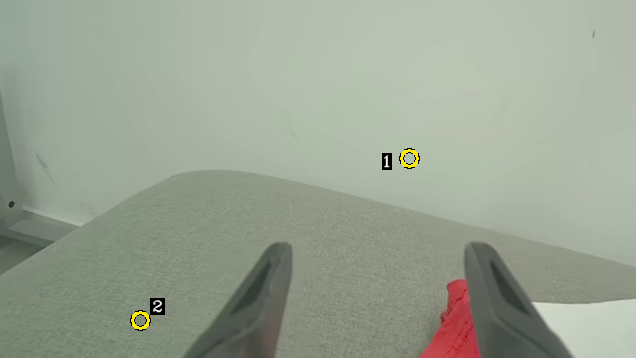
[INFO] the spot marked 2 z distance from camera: 28.8 cm.
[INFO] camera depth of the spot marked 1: 64.0 cm.
